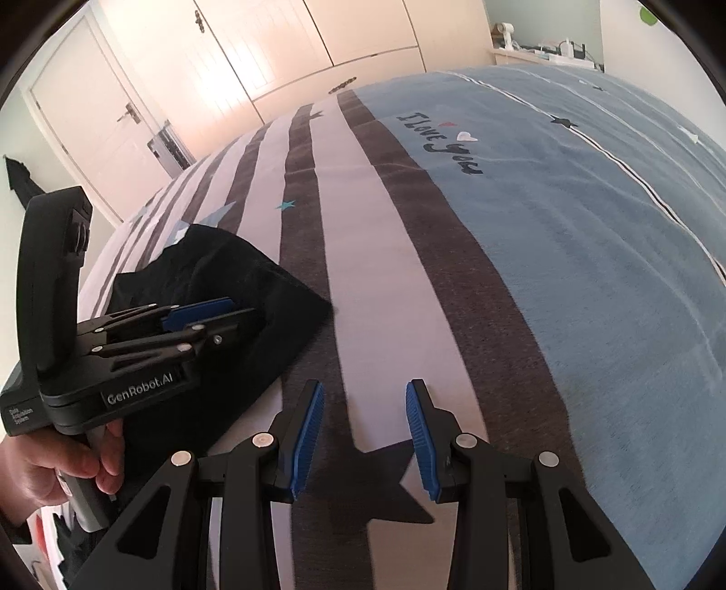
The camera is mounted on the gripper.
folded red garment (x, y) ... Not in view.
